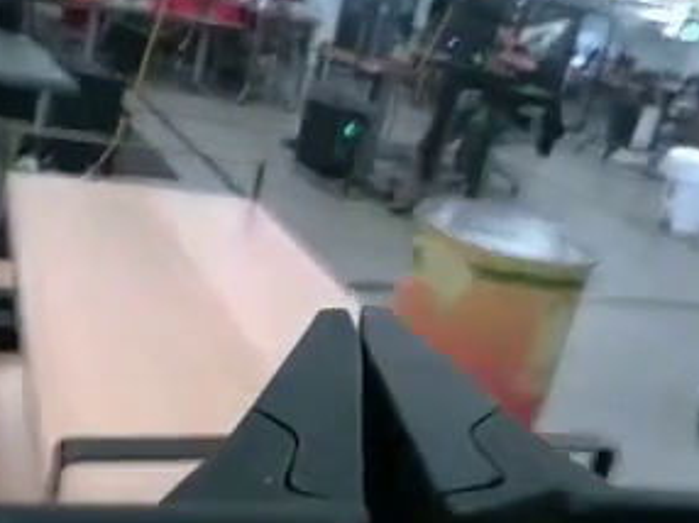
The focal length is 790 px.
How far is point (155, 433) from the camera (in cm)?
30.0
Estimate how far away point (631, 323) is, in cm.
380.9
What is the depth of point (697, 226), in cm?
481.3
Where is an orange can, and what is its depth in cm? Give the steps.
Position in the image: (487, 294)
Endpoints: (408, 276), (568, 331)
Size in the image = sqrt((568 - 408)^2 + (331 - 276)^2) = 169 px
Physical size ≈ 6.0 cm
Distance from the camera = focal length * physical size / size in the image = 790 * 6.0 / 169 = 28.0 cm
